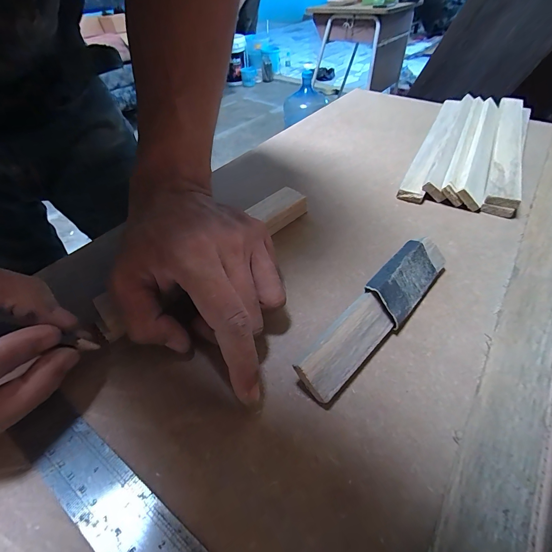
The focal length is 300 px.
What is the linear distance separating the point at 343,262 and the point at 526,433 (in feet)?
0.50

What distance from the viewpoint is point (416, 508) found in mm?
138

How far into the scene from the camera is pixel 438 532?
12.5cm

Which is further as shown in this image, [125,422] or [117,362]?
[117,362]

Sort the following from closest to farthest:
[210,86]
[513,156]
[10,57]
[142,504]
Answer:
[142,504] < [210,86] < [10,57] < [513,156]

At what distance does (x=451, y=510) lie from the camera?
0.13 metres

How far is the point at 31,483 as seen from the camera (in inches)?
5.93

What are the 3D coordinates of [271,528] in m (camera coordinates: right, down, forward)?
(-0.002, 0.116, 0.137)

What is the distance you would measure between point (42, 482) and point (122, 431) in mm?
40

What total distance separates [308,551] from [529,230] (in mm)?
288

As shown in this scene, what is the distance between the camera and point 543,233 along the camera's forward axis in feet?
0.80

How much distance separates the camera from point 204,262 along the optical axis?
163 mm

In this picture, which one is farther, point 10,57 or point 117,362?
point 10,57

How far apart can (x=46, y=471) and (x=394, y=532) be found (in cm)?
17.3

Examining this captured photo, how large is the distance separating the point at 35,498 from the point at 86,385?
0.187 feet

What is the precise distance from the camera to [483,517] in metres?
0.12

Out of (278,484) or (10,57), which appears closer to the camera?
(278,484)

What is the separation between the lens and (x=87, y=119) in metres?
0.46

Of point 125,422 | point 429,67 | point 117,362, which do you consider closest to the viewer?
point 125,422

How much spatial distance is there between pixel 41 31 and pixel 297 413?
392 mm

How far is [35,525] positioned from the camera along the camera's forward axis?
0.459 ft

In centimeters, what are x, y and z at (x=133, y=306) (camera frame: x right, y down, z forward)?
(-8.5, 1.8, 17.8)

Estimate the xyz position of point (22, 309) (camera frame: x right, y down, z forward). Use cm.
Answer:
(-13.7, 1.8, 16.0)
